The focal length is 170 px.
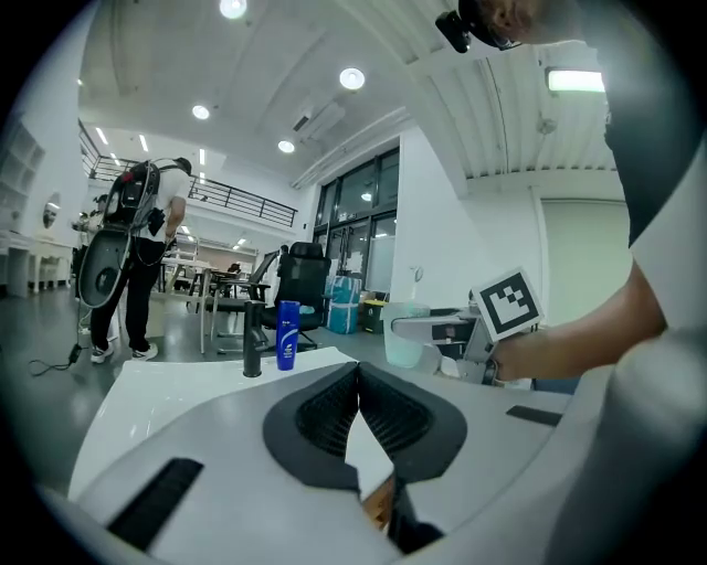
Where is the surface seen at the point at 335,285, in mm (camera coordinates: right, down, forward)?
(-301, 58, 2520)

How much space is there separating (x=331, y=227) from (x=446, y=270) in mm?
3495

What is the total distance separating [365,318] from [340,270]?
183.4 cm

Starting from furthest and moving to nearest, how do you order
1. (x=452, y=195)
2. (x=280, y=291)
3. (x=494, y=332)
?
(x=452, y=195) > (x=280, y=291) > (x=494, y=332)

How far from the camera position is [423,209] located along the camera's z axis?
2.650m

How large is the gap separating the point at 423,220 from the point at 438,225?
0.927 ft

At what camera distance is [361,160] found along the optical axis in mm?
4137

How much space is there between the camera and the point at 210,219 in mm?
3840

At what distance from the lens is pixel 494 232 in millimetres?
1868

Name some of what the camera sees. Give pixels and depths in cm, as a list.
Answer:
- bottle (287, 334): 38.3 cm

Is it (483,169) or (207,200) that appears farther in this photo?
(207,200)

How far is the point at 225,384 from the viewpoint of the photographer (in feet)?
0.859

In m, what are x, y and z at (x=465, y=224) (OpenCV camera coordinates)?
(1.651, -0.853, 2.159)

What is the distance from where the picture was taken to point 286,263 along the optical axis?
62.41 inches

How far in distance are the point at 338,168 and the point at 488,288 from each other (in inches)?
218.96

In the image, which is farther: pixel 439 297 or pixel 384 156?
pixel 384 156

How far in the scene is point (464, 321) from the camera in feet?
0.576

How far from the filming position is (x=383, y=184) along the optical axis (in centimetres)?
379.5
